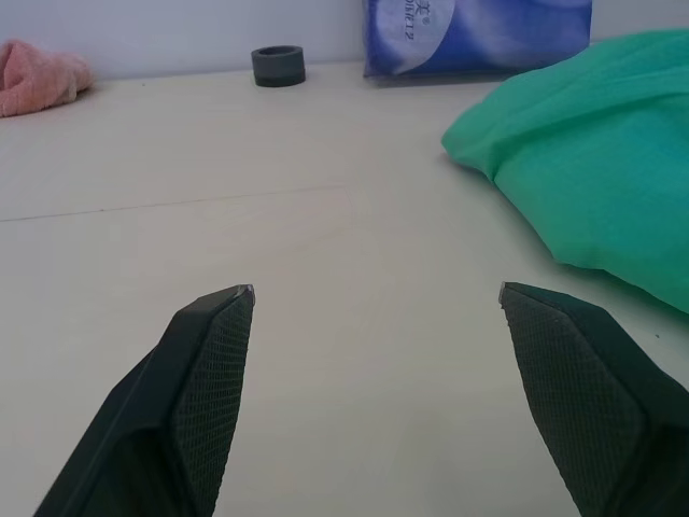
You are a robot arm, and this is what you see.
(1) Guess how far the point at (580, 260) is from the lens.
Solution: 19.5cm.
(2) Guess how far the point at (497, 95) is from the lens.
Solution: 27.2cm.
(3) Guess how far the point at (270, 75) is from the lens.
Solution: 51.7cm.
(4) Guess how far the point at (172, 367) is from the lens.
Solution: 6.5cm.
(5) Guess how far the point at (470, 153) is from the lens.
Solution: 27.1cm.
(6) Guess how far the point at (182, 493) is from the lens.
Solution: 6.4cm.
